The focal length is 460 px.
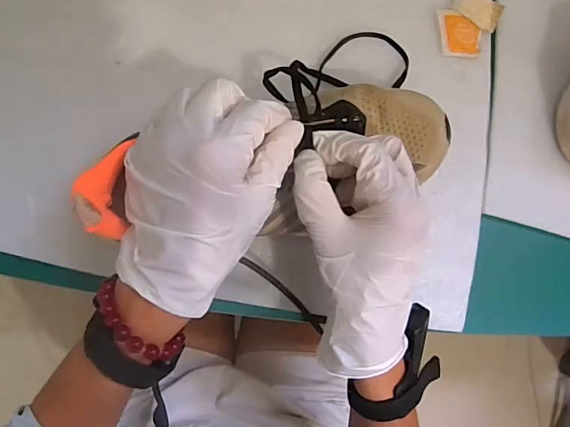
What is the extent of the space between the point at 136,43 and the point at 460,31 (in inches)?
11.80

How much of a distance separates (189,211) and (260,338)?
1.315ft

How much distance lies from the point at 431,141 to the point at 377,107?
4.6 cm

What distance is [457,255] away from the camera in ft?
1.284

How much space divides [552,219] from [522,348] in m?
0.932

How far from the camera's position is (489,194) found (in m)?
0.397

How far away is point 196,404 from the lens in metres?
0.476

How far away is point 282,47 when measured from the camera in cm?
37.8

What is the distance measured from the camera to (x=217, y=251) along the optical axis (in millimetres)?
241

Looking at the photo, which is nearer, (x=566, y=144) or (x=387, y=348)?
(x=387, y=348)

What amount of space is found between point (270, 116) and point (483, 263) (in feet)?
0.833

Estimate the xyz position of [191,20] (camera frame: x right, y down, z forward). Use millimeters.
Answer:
(-78, -168, 371)

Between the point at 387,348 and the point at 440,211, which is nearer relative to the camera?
the point at 387,348

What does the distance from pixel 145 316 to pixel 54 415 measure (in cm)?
11.9

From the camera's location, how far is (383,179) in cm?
26.8

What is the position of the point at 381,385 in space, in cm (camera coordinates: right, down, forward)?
(7.0, 12.1, 30.6)

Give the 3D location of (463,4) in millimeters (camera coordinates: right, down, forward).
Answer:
(178, -201, 395)

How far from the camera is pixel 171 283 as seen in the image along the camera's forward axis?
0.790ft

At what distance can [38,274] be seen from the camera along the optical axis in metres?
0.362

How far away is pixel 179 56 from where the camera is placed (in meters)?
0.370
